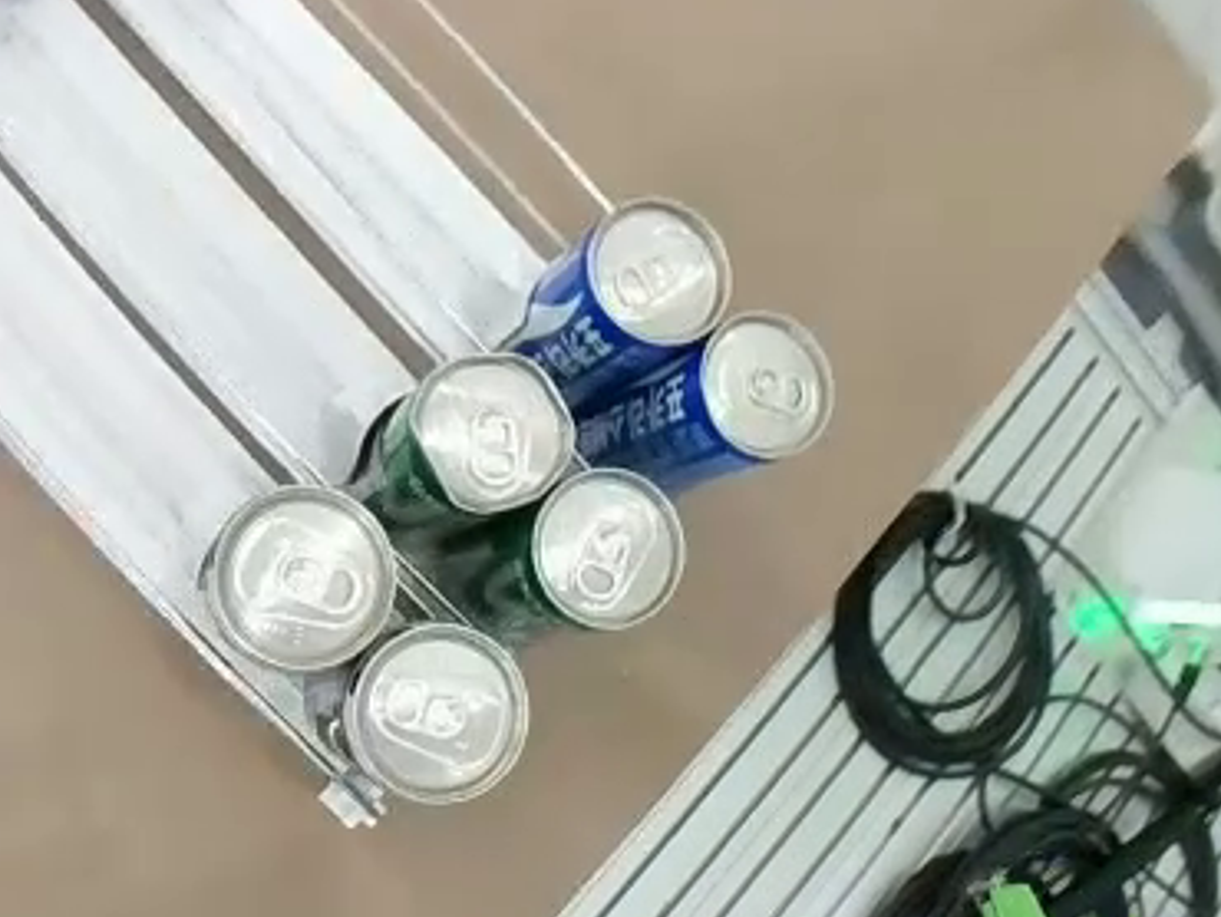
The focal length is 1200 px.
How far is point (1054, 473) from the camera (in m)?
0.82
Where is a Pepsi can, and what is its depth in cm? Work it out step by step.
Position in the image: (744, 400)
Edges: (673, 361), (741, 466)
Apparent size = sqrt((741 - 673)**2 + (466 - 361)**2) = 125 px
Real size ~ 4.3 cm
Depth = focal length * real size / apparent size = 1200 * 4.3 / 125 = 41.3 cm
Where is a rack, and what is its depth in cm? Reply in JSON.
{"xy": [67, 159], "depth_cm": 43.4}
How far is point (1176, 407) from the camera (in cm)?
87.8
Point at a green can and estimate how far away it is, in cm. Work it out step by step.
Position in the image: (463, 450)
Edges: (434, 371), (482, 515)
Apparent size = sqrt((482 - 434)**2 + (515 - 371)**2) = 152 px
Real size ~ 4.7 cm
Depth = focal length * real size / apparent size = 1200 * 4.7 / 152 = 37.1 cm
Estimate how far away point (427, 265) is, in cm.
49.7
